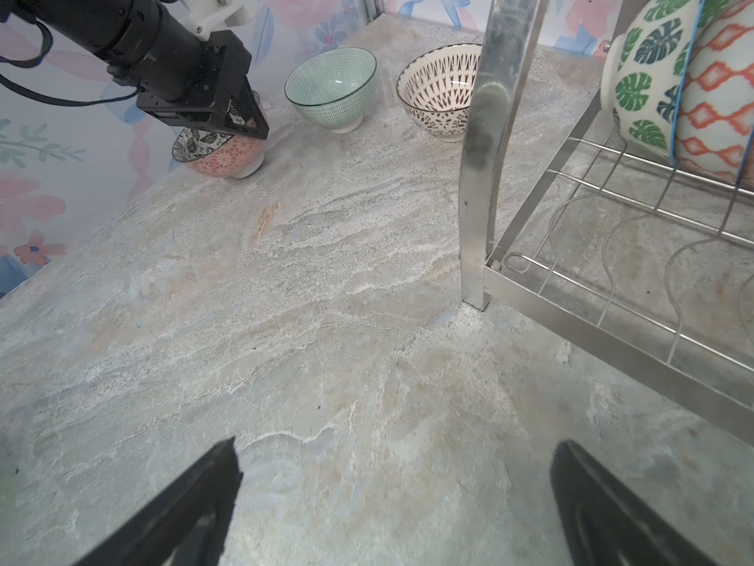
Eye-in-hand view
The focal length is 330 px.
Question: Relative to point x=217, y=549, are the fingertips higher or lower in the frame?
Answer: In the frame, the fingertips appear higher than point x=217, y=549.

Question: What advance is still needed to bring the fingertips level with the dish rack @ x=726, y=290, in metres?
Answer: The dish rack @ x=726, y=290: 0.142 metres.

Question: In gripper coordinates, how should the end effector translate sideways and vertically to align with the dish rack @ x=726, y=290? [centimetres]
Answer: Go 24.1 centimetres right and 3.3 centimetres down.

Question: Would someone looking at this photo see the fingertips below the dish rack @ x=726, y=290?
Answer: Yes.

